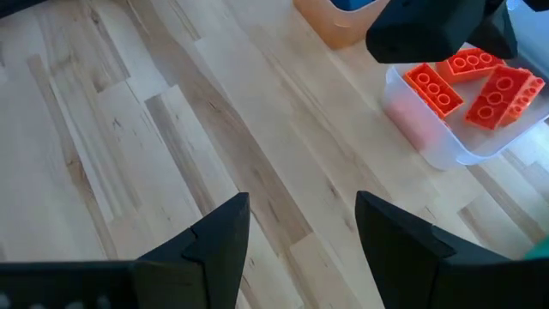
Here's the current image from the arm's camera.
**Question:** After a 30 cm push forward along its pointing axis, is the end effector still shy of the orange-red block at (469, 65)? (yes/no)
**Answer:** no

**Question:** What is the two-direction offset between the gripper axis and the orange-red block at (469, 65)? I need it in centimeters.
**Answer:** Shift 20.7 cm right and 4.1 cm up.

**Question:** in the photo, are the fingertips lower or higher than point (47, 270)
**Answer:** The fingertips are higher in the photo.

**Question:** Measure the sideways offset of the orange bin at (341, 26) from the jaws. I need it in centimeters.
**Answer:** Just about 5.8 cm right.

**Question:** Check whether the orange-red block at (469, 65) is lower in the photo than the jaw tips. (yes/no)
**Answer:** No.

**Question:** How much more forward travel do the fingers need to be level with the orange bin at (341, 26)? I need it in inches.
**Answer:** The orange bin at (341, 26): 9.7 in.

